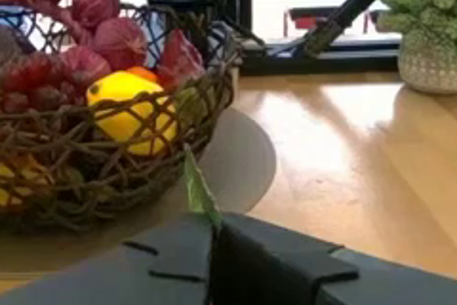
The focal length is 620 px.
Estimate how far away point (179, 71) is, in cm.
51.8
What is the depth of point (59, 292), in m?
0.063
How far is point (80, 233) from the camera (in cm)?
44.8
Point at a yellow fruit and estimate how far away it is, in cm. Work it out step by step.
Position in the image: (141, 124)
Endpoints: (96, 82), (171, 140)
Apparent span = √((171 − 96)² + (140 − 82)²) = 95 px
Physical span ≈ 6.5 cm
Distance = focal length × physical span / apparent span = 620 × 6.5 / 95 = 42.4 cm
